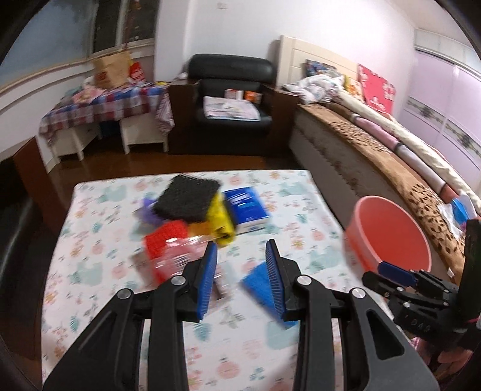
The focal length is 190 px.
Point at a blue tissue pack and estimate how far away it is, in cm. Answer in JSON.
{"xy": [248, 213], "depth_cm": 27.1}
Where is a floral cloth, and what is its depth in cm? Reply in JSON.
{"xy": [239, 349], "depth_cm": 15.0}
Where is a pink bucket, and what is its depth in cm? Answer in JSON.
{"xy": [381, 232], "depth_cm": 35.9}
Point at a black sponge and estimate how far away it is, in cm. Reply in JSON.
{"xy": [188, 197], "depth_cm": 25.1}
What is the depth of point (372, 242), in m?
0.381
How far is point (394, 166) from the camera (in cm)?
57.3
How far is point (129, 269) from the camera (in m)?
0.202
